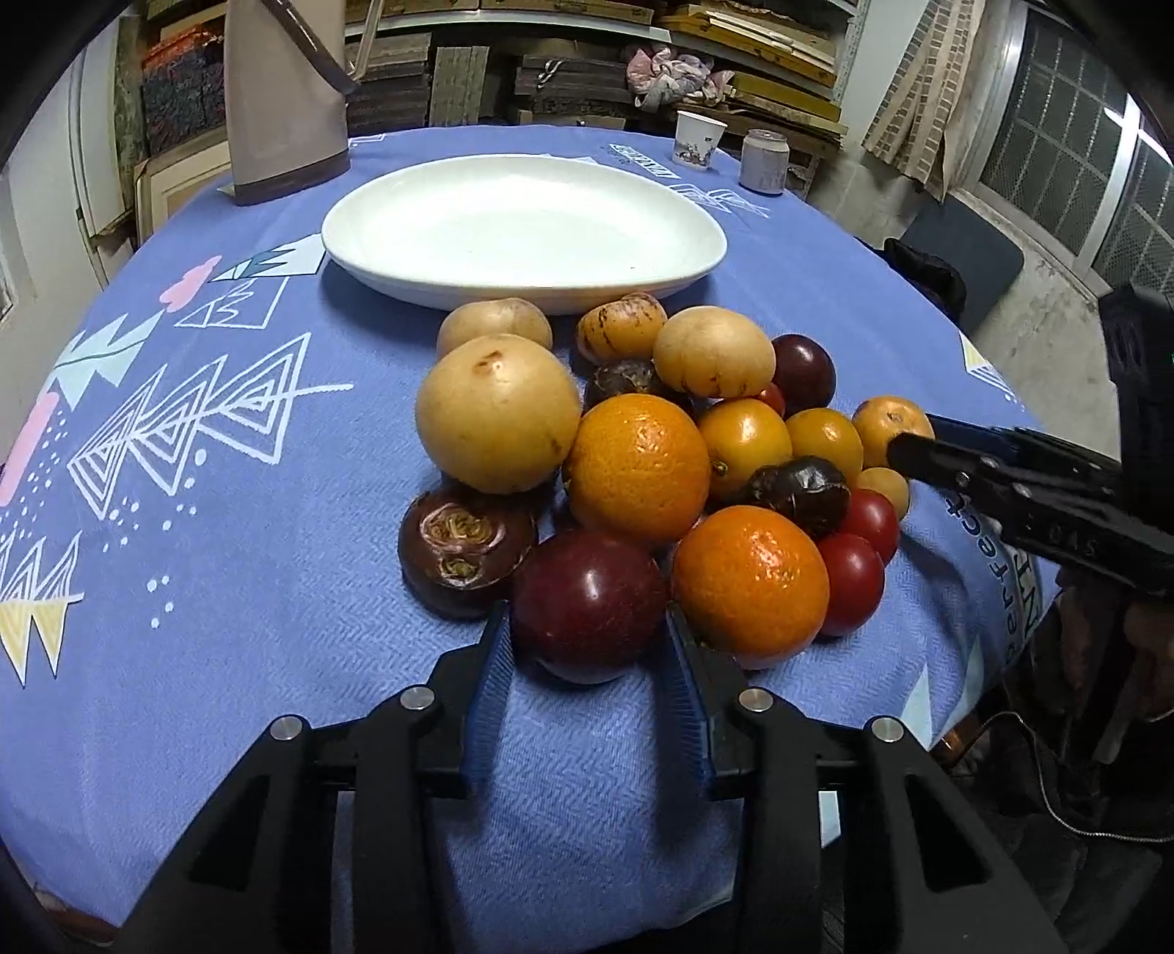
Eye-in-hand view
the heaped fruit @ (588, 604) - width	4 cm
true distance the orange fruit @ (748, 574) to the heaped fruit @ (588, 604)	4 cm
the heaped fruit @ (588, 604) depth (from camera)	10 cm
depth reading for the paper cup	45 cm
less depth (the white plate vs the orange fruit @ (748, 574))	the orange fruit
